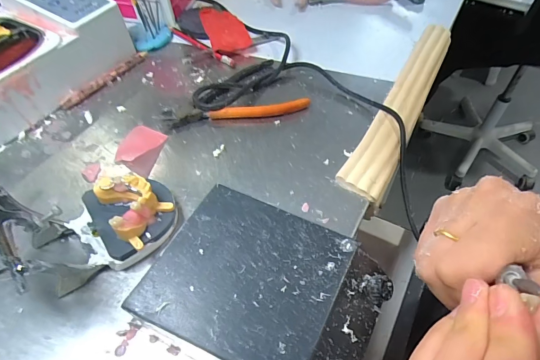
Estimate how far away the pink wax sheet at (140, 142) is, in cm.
32.2
